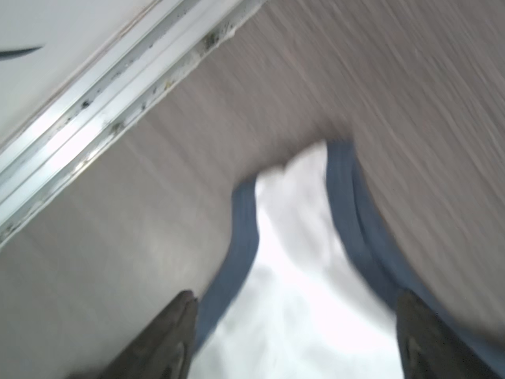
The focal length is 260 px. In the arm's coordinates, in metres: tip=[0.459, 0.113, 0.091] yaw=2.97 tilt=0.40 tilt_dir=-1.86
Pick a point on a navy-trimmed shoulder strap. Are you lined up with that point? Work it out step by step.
Navy-trimmed shoulder strap: pixel (290, 217)
Going straight down, the gripper lands at: (281, 239)
Error right in the picture ≈ 0.006 m
Error up in the picture ≈ 0.013 m
Picture right, in the arm's axes = (cos(yaw), sin(yaw)) = (cos(2.97), sin(2.97)) = (-0.985, 0.171)
Picture up, in the arm's axes = (-sin(yaw), cos(yaw)) = (-0.171, -0.985)
Move = error right × picture right + error up × picture up = 0.006 × (-0.985, 0.171) + 0.013 × (-0.171, -0.985) = (-0.008, -0.012) m
Target = tip + move = (0.459, 0.113) + (-0.008, -0.012) = (0.451, 0.101) m
Distance to move = √((-0.008)² + (-0.012)²) = 0.014 m
Lined up (within 0.02 m)? 0.014 < 0.02, so yes
